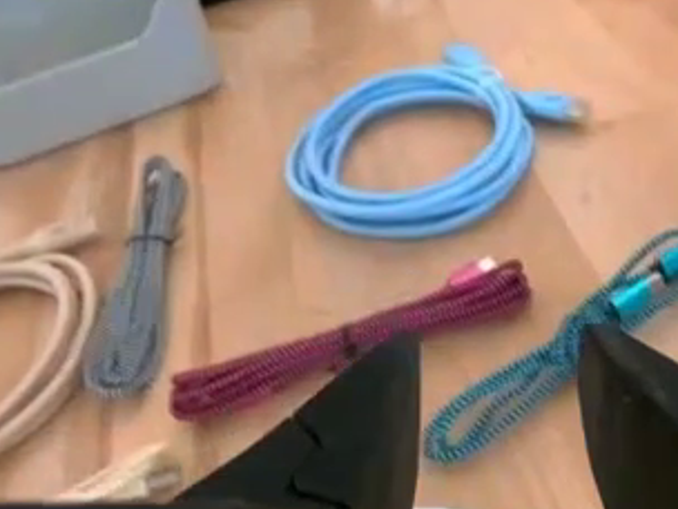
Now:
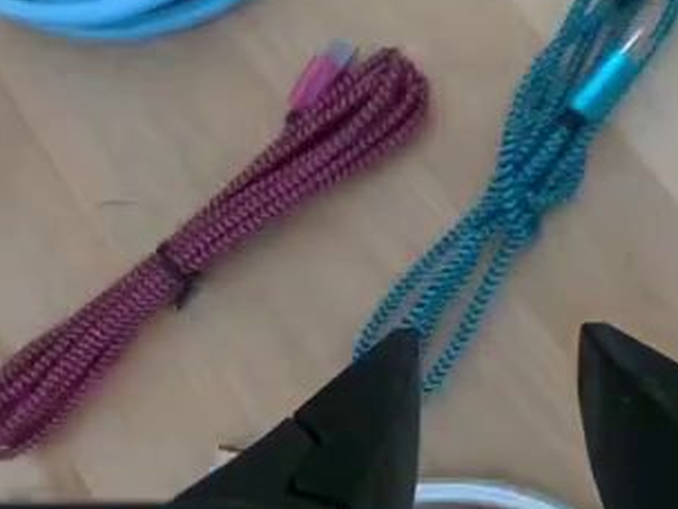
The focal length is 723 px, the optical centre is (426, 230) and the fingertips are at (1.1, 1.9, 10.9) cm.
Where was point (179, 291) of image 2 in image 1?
[338, 360]
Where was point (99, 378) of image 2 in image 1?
[262, 395]
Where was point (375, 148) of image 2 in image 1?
[490, 311]
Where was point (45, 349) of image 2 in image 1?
[236, 363]
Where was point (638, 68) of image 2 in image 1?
[657, 305]
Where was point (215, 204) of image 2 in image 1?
[383, 314]
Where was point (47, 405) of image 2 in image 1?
[219, 397]
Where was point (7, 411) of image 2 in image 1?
[190, 388]
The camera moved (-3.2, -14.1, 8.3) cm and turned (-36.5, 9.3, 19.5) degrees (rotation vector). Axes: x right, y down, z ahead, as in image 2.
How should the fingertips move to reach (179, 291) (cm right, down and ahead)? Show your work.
Same point in image 1: (338, 360)
Lens distortion: small
With the camera's turn undone = (338, 360) rotated by (36.5, -9.3, -19.5) degrees = (170, -72)
Shift in y = -72 − 291 = -363 px
Pixels from centre = -72 − 230 = -302 px
Depth = (focal length × move down − pixels from centre × move ahead) / shift = (723 × (-14.1) − (-302) × 8.3) / (-363) = (-10194.3 − (-2506.6)) / (-363) = -7687.7 / (-363) = 21.2 cm
Right of the camera = (x − centre x) × depth / focal length = (179 − 426) × 21.2 / 723 = -7.2 cm
Down from the camera = (y − centre y) × depth / focal length = (291 − 230) × 21.2 / 723 = 1.8 cm
Offset = (right, down, depth) − fingertips = (-7.2, 1.8, 21.2) − (1.1, 1.9, 10.9) = (-8.3, -0.1, 10.3) cm
Is that point where the fingertips would close? no
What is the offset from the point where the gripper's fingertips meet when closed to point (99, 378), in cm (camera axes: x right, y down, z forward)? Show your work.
Same point in image 1: (262, 395)
Lens distortion: small
With the camera's turn undone = (262, 395) rotated by (36.5, -9.3, -19.5) degrees = (110, -6)
Shift in y = -6 − 378 = -384 px
Pixels from centre = -6 − 230 = -236 px
Depth = (focal length × move down − pixels from centre × move ahead) / shift = (723 × (-14.1) − (-236) × 8.3) / (-384) = (-10194.3 − (-1958.8)) / (-384) = -8235.5 / (-384) = 21.4 cm
Right of the camera = (x − centre x) × depth / focal length = (99 − 426) × 21.4 / 723 = -9.7 cm
Down from the camera = (y − centre y) × depth / focal length = (378 − 230) × 21.4 / 723 = 4.4 cm
Offset = (right, down, depth) − fingertips = (-9.7, 4.4, 21.4) − (1.1, 1.9, 10.9) = (-10.8, 2.5, 10.5) cm
Is that point where the fingertips would close? no
